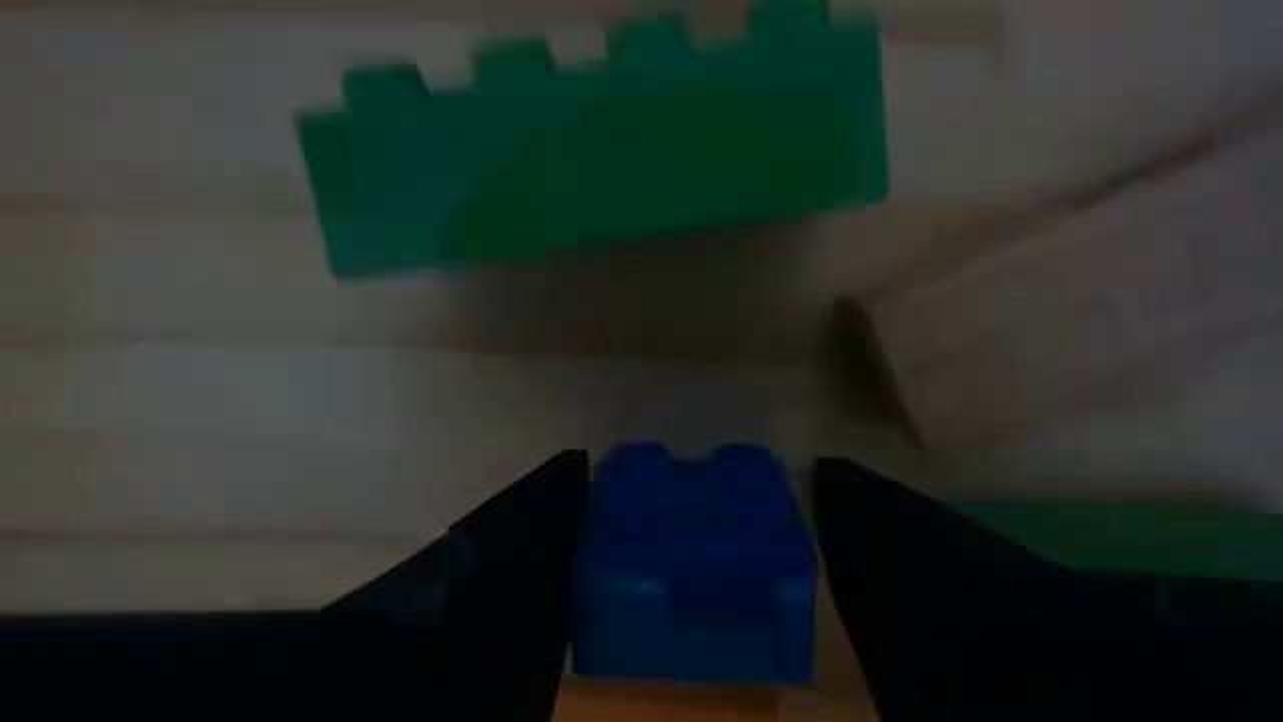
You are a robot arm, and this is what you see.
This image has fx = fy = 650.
the small blue brick at (690,552) width (real):
2.9 cm
straight-line distance the long green brick at (598,155) to the small blue brick at (690,552):
4.8 cm
